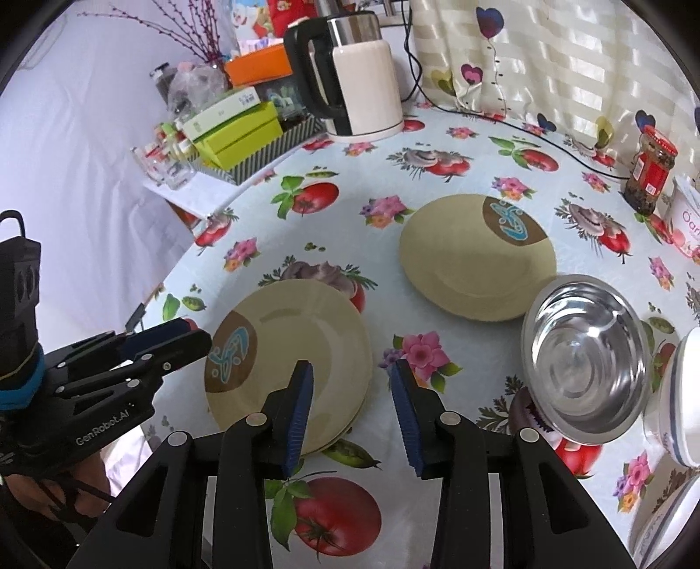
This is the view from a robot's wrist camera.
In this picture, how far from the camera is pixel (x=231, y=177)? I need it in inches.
16.1 inches.
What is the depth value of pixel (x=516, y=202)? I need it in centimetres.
25.8 centimetres.
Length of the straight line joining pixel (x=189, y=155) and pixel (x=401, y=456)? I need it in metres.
0.792 metres.
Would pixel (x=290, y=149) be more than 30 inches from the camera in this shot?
No.
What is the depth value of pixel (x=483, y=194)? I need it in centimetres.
27.6 centimetres.
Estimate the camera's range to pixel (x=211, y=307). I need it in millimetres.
282 millimetres.
